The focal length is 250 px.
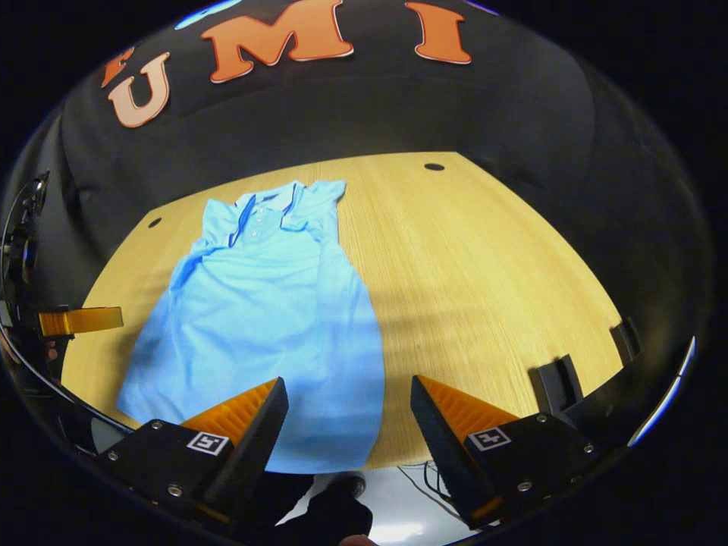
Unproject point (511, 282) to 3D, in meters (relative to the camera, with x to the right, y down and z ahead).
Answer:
(0.197, 0.013, 0.281)

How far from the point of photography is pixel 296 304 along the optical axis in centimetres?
27.3

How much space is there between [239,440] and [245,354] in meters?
0.180

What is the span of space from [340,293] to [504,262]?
23.5 centimetres

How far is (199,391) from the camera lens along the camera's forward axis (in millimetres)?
190

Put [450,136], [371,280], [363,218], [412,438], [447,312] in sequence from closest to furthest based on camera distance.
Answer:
[412,438] < [447,312] < [371,280] < [363,218] < [450,136]

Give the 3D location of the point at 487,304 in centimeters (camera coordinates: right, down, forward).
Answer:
(14.8, 4.1, 26.2)

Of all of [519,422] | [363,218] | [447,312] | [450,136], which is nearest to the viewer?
[519,422]

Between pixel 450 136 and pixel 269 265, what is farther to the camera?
pixel 450 136

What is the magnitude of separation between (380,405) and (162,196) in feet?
2.960

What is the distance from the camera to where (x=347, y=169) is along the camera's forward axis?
569mm

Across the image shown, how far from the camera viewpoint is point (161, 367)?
0.669ft

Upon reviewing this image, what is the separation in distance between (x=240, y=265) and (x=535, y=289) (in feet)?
1.388

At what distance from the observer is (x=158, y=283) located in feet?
1.064

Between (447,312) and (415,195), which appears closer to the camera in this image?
(447,312)

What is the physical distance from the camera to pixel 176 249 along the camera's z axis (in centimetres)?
39.1

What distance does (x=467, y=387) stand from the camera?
0.647ft

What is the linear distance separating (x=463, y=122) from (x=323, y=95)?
387 millimetres

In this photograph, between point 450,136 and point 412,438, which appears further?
point 450,136

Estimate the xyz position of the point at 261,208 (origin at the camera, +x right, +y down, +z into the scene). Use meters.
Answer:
(-0.206, -0.152, 0.446)

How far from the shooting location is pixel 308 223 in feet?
1.263

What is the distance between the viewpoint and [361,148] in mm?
597

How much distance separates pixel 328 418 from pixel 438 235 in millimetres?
311
